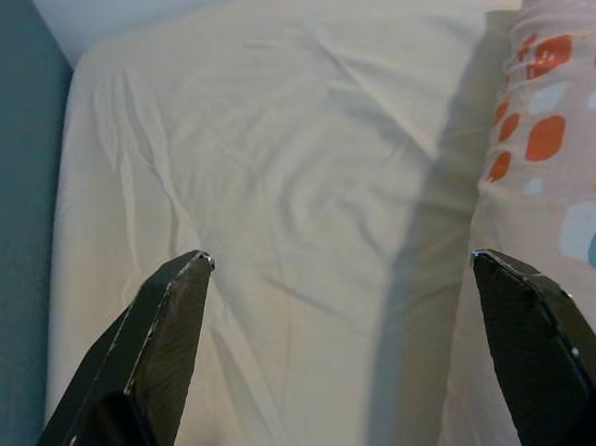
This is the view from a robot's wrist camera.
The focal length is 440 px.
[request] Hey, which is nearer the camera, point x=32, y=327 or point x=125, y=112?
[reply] Point x=32, y=327.
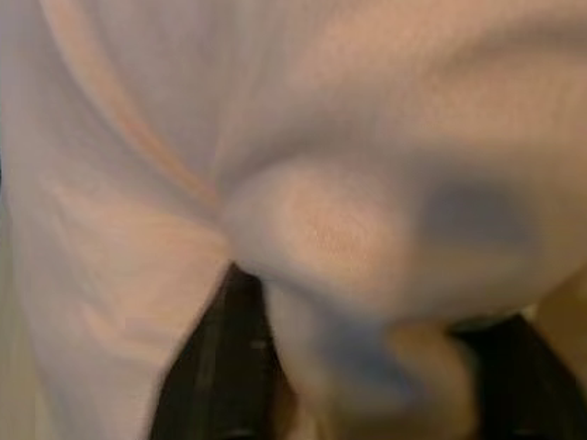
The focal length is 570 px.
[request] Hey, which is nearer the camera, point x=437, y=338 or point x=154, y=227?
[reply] Point x=437, y=338.
